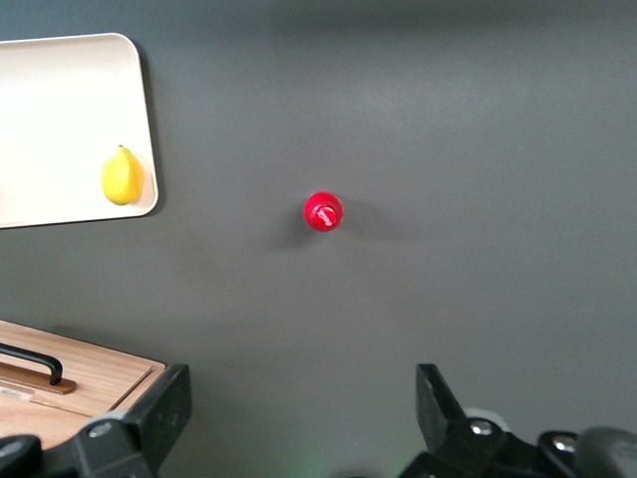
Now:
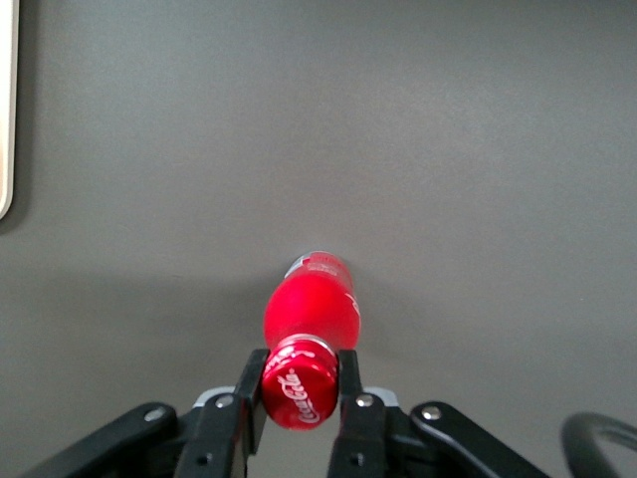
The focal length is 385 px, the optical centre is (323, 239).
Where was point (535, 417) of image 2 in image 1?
[444, 255]
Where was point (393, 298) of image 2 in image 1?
[359, 206]
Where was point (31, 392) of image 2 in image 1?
[183, 289]
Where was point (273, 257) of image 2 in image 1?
[295, 196]
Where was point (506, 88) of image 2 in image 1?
[397, 88]
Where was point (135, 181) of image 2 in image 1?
[218, 169]
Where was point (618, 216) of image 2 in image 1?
[466, 144]
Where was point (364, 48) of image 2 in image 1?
[322, 81]
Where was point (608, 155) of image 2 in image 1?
[456, 114]
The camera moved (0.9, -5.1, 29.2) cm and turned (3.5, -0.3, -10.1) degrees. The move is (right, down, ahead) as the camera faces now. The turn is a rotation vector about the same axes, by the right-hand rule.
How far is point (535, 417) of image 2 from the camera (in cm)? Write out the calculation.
Match in image 1: (444, 255)
Lens distortion: small
Corrected for the turn = (444, 255) rotated by (-3.5, 0.3, 10.1) degrees = (440, 300)
Disparity in y = 300 - 417 = -117 px
Pixels from centre = 300 - 239 = 61 px
Depth = (focal length × move down - pixels from centre × move ahead) / disparity = (385 × (-5.1) - 61 × 29.2) / (-117) = (-1963.5 - 1781.2) / (-117) = -3744.7 / (-117) = 32.0 cm
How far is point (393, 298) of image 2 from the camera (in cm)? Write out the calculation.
Match in image 1: (359, 206)
Lens distortion: small
Corrected for the turn = (359, 206) rotated by (-3.5, 0.3, 10.1) degrees = (364, 236)
Disparity in y = 236 - 298 = -62 px
Pixels from centre = 236 - 239 = -3 px
Depth = (focal length × move down - pixels from centre × move ahead) / disparity = (385 × (-5.1) - (-3) × 29.2) / (-62) = (-1963.5 - (-87.6)) / (-62) = -1875.9 / (-62) = 30.3 cm
